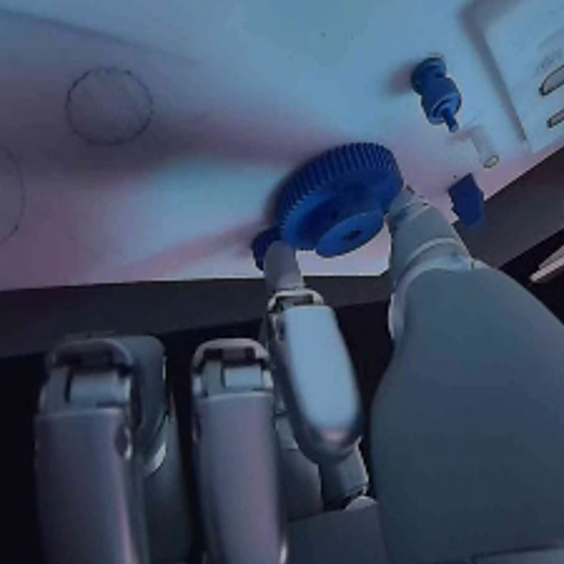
depth at the spot at <459, 78>	4 in.
distance from camera to the blue gear @ <339, 194>	5 in.
camera range to the spot at <226, 38>	3 in.
farther one between the spot at <492, 206> and the spot at <447, 51>	The spot at <492, 206>.
the spot at <562, 129>-the spot at <377, 3> closer to camera	The spot at <377, 3>.
